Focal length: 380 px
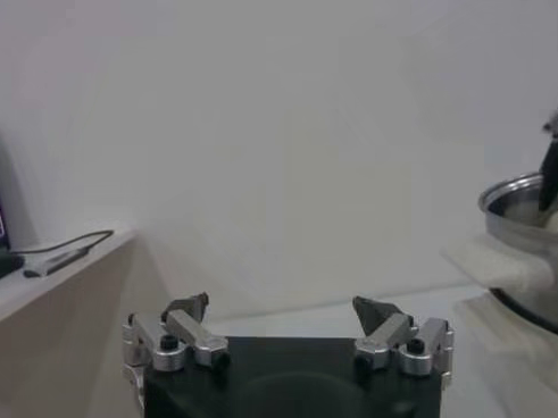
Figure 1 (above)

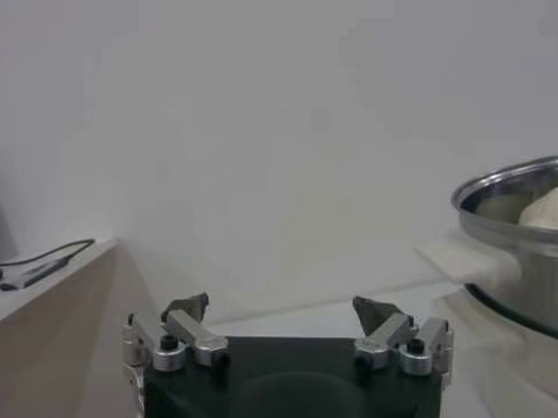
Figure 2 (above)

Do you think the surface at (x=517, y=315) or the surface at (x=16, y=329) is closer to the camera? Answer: the surface at (x=517, y=315)
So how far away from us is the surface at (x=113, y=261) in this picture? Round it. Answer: approx. 68 cm
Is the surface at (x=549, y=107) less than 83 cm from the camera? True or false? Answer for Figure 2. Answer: true
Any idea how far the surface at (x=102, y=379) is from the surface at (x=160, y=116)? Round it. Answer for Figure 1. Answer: approx. 55 cm
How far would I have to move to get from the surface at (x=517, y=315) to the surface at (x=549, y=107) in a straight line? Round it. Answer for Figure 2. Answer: approx. 49 cm
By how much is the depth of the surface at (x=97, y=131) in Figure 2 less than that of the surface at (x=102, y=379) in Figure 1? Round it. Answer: 12 cm
